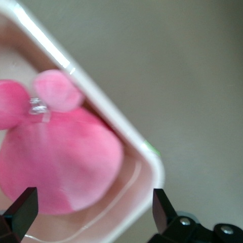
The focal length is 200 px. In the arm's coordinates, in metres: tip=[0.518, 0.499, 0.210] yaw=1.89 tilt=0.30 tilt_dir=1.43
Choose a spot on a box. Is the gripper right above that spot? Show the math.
Box: at (114, 119)
Where the gripper would land: (81, 150)
Error right in the picture ≈ 0.047 m
Error up in the picture ≈ 0.038 m
Picture right, in the arm's axes = (cos(yaw), sin(yaw)) = (cos(1.89), sin(1.89)) = (-0.314, 0.949)
Picture up, in the arm's axes = (-sin(yaw), cos(yaw)) = (-0.949, -0.314)
Move = error right × picture right + error up × picture up = 0.047 × (-0.314, 0.949) + 0.038 × (-0.949, -0.314) = (-0.051, 0.033) m
New position = tip + move = (0.518, 0.499) + (-0.051, 0.033) = (0.467, 0.532) m
Distance to move = √((-0.051)² + 0.033²) = 0.061 m
Lined up (within 0.02 m)? 0.061 ≥ 0.02, so no
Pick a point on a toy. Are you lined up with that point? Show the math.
Toy: at (58, 157)
Where the gripper would land: (81, 150)
Error right in the picture ≈ -0.029 m
Error up in the picture ≈ -0.006 m
Picture right, in the arm's axes = (cos(yaw), sin(yaw)) = (cos(1.89), sin(1.89)) = (-0.314, 0.949)
Picture up, in the arm's axes = (-sin(yaw), cos(yaw)) = (-0.949, -0.314)
Move = error right × picture right + error up × picture up = -0.029 × (-0.314, 0.949) + (-0.006) × (-0.949, -0.314) = (0.015, -0.026) m
New position = tip + move = (0.518, 0.499) + (0.015, -0.026) = (0.533, 0.473) m
Distance to move = √(0.015² + (-0.026)²) = 0.030 m
Lined up (within 0.02 m)? 0.030 ≥ 0.02, so no
